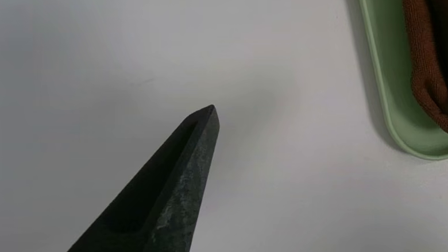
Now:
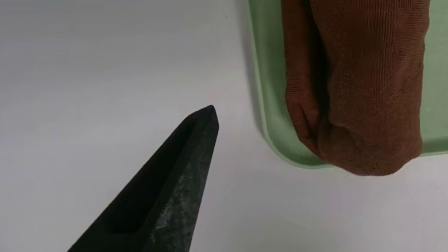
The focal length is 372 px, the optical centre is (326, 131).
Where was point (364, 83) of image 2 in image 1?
out of view
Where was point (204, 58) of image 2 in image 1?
[319, 62]
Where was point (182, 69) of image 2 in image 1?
[299, 75]
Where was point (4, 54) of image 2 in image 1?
[129, 77]
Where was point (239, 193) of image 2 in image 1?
[361, 204]
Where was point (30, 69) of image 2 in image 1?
[152, 89]
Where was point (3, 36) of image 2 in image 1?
[131, 60]
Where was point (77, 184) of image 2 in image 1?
hidden
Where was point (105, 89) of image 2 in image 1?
[224, 103]
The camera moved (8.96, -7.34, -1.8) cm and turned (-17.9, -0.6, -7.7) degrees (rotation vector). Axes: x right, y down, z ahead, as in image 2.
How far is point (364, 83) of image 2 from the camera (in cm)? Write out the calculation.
In image 1: out of view, so can't triangulate
Depth: about 18.6 cm
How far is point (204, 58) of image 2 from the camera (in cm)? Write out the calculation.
In image 1: (319, 62)
Lens distortion: small
With the camera's turn undone = (319, 62) rotated by (17.9, 0.6, 7.7) degrees = (341, -70)
Disparity in x = 341 - 204 = 137 px
Pixels from centre = 341 - 326 = 15 px
Depth = (focal length * move right - pixels from centre * move ahead) / disparity = (372 * 8.96 - 15 * (-1.8)) / 137 = (3333.12 - (-27)) / 137 = 3360.12 / 137 = 24.5 cm
